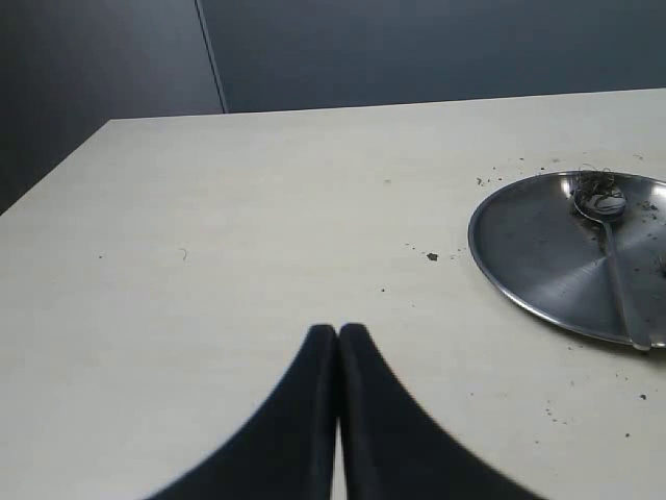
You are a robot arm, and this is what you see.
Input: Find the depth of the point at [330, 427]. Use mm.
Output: About 83 millimetres from the camera.
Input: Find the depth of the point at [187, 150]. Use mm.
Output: About 620 millimetres from the camera.
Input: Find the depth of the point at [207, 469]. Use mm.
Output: About 64 millimetres from the camera.
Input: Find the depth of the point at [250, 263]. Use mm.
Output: About 421 millimetres from the camera.
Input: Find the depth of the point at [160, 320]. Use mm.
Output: About 375 millimetres from the camera.
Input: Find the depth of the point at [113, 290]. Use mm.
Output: About 410 millimetres from the camera.
